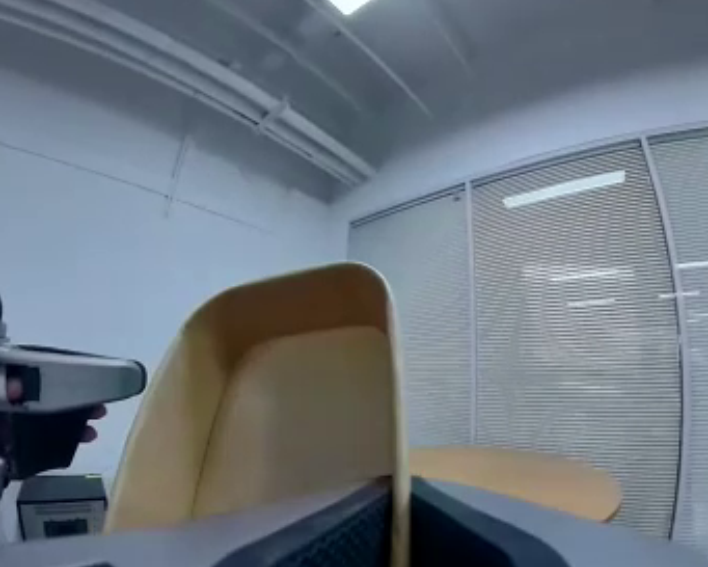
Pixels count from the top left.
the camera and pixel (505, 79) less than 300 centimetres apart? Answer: yes
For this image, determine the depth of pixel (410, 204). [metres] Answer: about 2.348 metres
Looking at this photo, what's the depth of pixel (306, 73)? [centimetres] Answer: about 262.7 centimetres
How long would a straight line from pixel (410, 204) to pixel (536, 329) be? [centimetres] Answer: about 132.9 centimetres
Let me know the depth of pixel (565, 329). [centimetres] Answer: about 136.4 centimetres
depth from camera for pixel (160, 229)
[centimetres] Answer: about 195.2 centimetres
